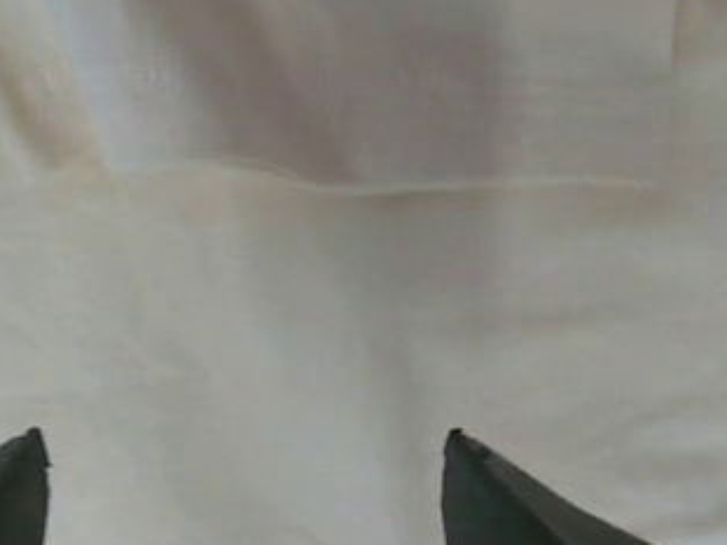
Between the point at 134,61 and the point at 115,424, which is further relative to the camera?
the point at 115,424

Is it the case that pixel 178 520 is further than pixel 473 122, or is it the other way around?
pixel 178 520

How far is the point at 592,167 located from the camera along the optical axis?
0.697 feet

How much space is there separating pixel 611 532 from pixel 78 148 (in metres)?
0.153

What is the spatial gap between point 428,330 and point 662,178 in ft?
0.203

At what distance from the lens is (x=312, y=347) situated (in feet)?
0.729

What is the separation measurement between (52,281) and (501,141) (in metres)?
0.111

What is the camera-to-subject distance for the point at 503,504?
11.4cm

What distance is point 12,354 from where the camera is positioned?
22.2 cm

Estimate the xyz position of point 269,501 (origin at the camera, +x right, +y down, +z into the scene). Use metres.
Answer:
(-0.024, 0.059, 0.232)

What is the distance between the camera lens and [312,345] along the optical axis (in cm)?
22.2

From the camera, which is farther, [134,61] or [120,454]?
[120,454]

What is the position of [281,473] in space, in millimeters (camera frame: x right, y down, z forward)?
(-21, 51, 231)

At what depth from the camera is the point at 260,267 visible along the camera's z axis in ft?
0.712

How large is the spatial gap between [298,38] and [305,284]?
0.183 feet

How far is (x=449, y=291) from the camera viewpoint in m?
0.219

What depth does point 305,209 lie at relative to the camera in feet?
0.702

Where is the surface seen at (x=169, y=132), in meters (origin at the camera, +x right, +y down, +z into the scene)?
(-0.045, -0.032, 0.209)

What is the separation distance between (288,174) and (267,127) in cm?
1.2

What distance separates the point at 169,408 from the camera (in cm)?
22.6

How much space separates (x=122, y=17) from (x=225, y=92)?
28 mm
